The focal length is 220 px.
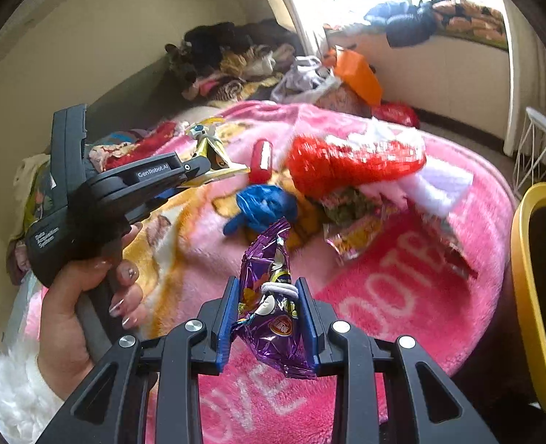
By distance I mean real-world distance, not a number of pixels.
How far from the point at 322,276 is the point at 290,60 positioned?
1832 mm

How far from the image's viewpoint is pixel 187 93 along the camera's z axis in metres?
1.604

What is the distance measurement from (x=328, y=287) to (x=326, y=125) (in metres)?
0.302

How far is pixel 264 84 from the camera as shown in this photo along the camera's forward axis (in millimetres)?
1475

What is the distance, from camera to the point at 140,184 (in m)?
0.123

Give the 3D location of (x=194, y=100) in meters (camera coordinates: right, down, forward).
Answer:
(-0.655, -1.024, 1.596)

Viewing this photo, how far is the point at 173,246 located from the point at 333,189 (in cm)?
21.7

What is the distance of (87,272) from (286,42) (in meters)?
1.992

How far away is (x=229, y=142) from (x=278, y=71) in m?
1.371

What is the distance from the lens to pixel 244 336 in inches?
3.63

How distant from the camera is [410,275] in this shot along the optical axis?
0.533 ft

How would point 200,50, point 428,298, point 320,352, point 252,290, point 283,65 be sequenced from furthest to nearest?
point 283,65, point 200,50, point 428,298, point 252,290, point 320,352

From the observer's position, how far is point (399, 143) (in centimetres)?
19.3

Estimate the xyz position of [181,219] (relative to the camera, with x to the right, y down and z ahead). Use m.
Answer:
(-0.129, -0.004, 0.297)

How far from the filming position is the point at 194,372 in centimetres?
6.0

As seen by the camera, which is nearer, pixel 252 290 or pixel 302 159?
pixel 252 290

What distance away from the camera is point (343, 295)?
0.561 feet

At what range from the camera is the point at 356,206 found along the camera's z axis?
0.722ft

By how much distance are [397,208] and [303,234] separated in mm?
103

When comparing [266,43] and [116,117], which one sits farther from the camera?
[116,117]

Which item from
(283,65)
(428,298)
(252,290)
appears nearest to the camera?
(252,290)

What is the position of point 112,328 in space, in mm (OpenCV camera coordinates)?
(-111, 73, 112)

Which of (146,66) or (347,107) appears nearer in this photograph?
(347,107)
